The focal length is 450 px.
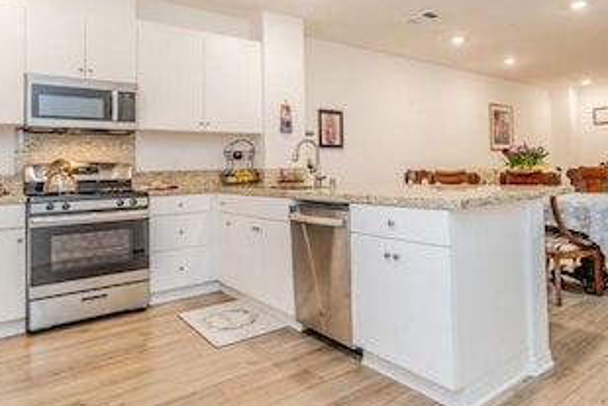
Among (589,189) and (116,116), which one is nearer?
(116,116)

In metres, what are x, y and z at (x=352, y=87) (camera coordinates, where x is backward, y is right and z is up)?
(-5.51, 0.65, 1.51)

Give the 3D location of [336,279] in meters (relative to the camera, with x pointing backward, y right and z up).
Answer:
(-2.59, 0.21, -0.40)

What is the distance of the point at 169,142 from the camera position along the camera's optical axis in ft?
14.1

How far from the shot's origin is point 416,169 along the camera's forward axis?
6.18 meters

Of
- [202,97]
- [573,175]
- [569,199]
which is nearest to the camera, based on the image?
[569,199]

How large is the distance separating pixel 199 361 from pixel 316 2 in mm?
3086

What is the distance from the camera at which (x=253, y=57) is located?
14.0ft

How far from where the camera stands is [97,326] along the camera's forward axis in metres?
3.43

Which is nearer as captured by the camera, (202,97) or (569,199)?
(569,199)

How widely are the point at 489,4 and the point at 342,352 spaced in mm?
3372

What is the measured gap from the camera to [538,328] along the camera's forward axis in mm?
2273

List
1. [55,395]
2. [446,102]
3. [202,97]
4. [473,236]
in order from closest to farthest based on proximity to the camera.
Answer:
[473,236], [55,395], [202,97], [446,102]

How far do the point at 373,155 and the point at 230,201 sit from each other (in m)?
2.64

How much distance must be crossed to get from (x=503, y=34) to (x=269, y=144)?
304 centimetres

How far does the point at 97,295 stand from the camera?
3.48 m

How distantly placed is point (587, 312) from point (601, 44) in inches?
157

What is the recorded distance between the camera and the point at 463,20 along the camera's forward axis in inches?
171

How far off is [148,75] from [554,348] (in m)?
3.55

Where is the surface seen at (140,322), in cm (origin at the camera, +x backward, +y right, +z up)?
(-345, -109, -78)

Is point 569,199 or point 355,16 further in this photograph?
point 355,16

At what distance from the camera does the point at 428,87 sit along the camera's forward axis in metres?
6.33

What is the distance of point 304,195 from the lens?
2734 mm
